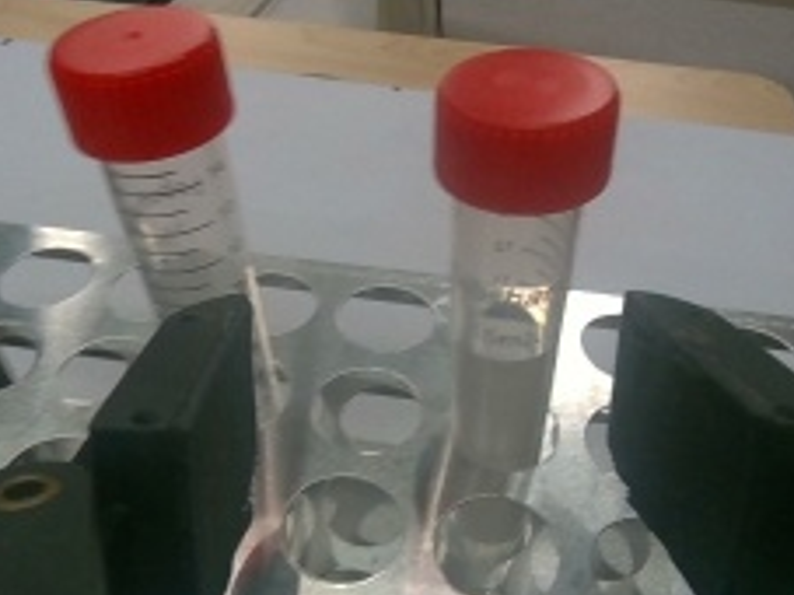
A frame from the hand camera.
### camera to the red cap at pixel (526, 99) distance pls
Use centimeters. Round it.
8 cm or so.

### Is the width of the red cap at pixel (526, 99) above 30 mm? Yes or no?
No

